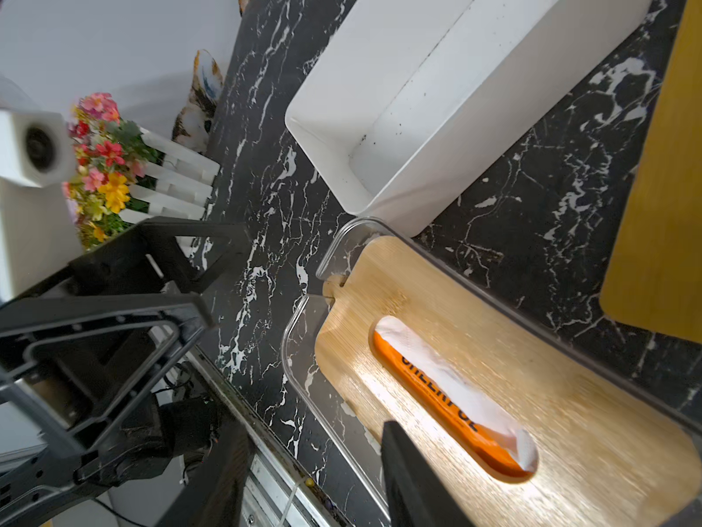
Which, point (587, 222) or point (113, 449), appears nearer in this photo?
point (587, 222)

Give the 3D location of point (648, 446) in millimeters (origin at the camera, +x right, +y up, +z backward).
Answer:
(115, -67, -130)

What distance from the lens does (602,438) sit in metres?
0.14

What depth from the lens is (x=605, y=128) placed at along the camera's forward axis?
0.22 m

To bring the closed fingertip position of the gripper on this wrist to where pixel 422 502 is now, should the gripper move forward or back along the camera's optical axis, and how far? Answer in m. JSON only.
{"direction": "back", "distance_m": 0.029}

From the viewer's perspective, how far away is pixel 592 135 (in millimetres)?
223

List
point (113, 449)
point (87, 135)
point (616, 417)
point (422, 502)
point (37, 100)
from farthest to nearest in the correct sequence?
point (37, 100), point (87, 135), point (113, 449), point (616, 417), point (422, 502)

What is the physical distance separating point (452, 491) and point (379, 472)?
45 mm

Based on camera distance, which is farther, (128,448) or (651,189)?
(128,448)

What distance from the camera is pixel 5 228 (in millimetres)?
121

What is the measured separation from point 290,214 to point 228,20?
1.466 feet

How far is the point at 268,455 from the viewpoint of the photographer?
1.111 ft

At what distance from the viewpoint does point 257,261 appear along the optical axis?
0.40 metres

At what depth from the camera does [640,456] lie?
0.13m

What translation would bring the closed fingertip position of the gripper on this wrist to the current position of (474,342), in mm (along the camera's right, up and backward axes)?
(76, 12, -73)

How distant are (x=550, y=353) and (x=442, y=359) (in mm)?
52

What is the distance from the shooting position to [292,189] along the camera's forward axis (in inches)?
14.84

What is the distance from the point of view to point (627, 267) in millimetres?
203

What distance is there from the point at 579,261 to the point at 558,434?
11.7cm

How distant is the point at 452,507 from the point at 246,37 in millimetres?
616

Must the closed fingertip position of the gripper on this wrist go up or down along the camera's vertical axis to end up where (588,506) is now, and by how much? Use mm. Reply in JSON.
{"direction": "down", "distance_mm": 45}

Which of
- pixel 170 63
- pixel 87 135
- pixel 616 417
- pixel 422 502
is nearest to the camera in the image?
pixel 422 502

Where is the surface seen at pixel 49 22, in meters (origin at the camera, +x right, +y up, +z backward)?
(-0.425, 0.317, -0.366)

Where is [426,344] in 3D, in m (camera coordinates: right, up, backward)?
(0.044, -0.046, -0.185)

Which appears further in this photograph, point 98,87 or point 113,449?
point 98,87

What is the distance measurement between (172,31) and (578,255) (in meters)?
0.65

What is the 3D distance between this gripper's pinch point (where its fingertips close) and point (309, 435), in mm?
253
